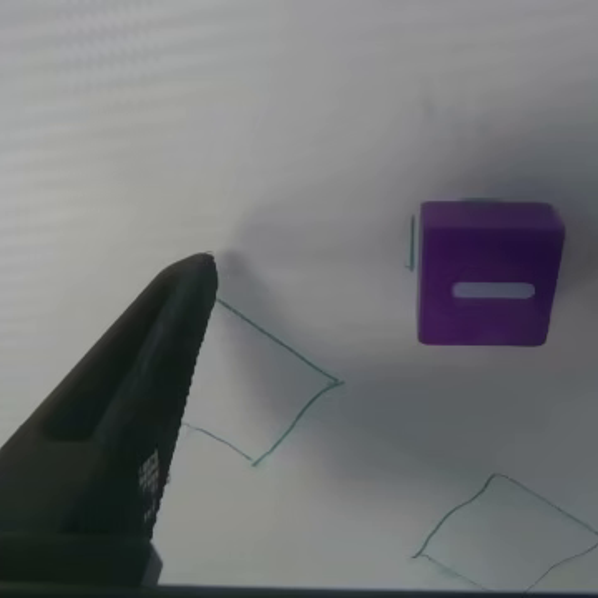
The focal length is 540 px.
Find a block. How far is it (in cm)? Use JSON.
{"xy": [492, 241], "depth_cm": 11.3}
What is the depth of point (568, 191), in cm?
12.3
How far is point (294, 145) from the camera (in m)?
0.119
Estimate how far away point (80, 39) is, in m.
0.110
